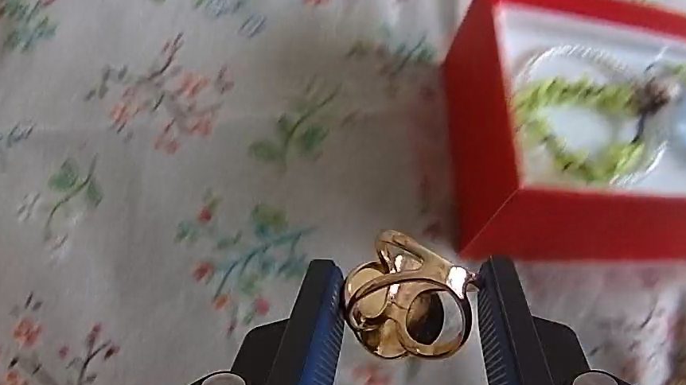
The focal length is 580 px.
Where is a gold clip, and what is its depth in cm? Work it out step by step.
Location: (392, 296)
Endpoints: (379, 356), (437, 254)
Apparent size = √((437 - 379)² + (356 - 254)²) = 117 px
Real size ≈ 2.4 cm
Distance from the camera = focal length · real size / apparent size = 580 · 2.4 / 117 = 11.9 cm
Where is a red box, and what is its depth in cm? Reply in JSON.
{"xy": [503, 213], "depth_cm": 17.9}
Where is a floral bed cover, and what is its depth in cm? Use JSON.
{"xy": [114, 41], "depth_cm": 21.9}
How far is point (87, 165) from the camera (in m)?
0.191
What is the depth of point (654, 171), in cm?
21.1
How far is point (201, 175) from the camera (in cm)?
19.8
